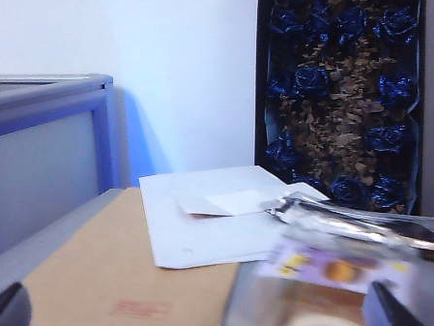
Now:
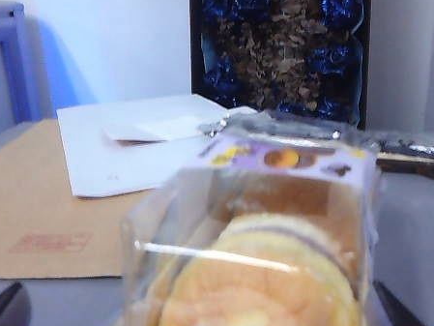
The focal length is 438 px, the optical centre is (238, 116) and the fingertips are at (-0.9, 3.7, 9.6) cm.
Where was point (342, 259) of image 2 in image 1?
out of view
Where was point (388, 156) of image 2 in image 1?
out of view
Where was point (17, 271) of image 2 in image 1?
out of view
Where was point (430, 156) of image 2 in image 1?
out of view
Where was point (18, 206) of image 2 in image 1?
[112, 273]
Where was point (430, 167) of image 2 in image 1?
out of view
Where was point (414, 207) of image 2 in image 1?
out of view
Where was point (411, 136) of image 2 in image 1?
out of view
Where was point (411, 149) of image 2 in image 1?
out of view
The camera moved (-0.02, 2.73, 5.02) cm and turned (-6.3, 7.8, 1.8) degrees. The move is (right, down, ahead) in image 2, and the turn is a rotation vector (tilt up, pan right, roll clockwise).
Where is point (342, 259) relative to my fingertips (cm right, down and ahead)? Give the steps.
In image 1: out of view, so can't triangulate
Estimated depth ~ 12.9 cm
Right of the camera = (x - centre x) * depth / focal length = (342 - 238) * 12.9 / 438 = 3.1 cm
Down from the camera = (y - centre y) * depth / focal length = (259 - 116) * 12.9 / 438 = 4.2 cm
Offset = (right, down, depth) - fingertips = (3.1, 4.2, 12.9) - (-0.9, 3.7, 9.6) = (4.0, 0.5, 3.3) cm
Is that point where the fingertips would close? no
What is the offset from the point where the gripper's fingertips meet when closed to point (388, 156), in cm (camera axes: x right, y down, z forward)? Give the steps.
In image 1: out of view, so can't triangulate
Estimated depth ~ 29.6 cm
Right of the camera = (x - centre x) * depth / focal length = (388 - 238) * 29.6 / 438 = 10.1 cm
Down from the camera = (y - centre y) * depth / focal length = (156 - 116) * 29.6 / 438 = 2.7 cm
Offset = (right, down, depth) - fingertips = (10.1, 2.7, 29.6) - (-0.9, 3.7, 9.6) = (11.0, -1.0, 20.0) cm
Is that point where the fingertips would close? no
